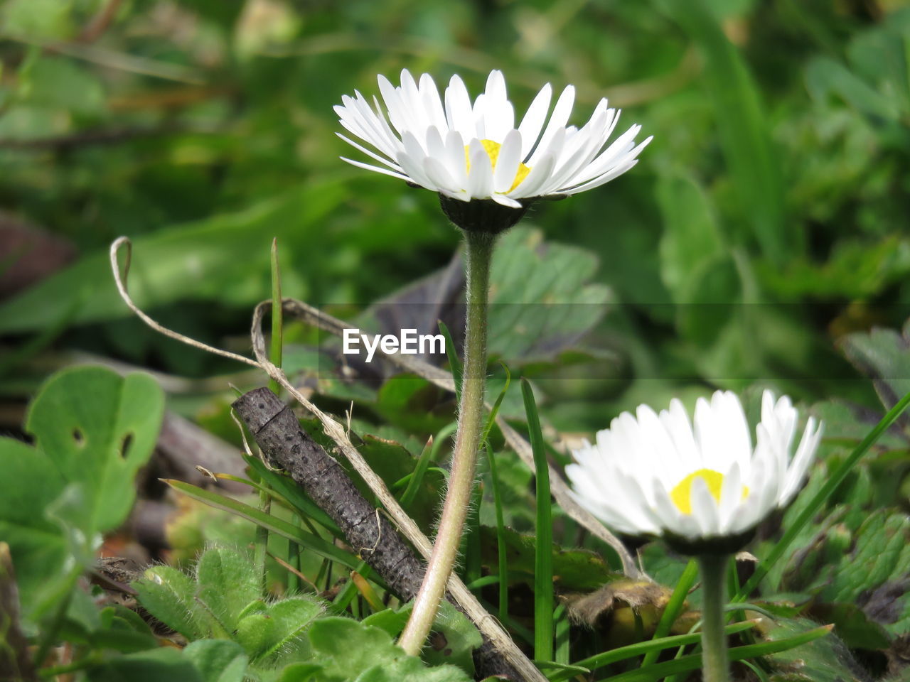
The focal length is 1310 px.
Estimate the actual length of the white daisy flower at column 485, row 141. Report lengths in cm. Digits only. 2.1
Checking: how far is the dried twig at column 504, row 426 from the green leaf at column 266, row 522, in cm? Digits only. 2.4
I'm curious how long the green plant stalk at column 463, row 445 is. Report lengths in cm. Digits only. 3.0
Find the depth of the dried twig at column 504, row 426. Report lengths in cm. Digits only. 11.2
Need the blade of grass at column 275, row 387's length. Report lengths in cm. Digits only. 2.7
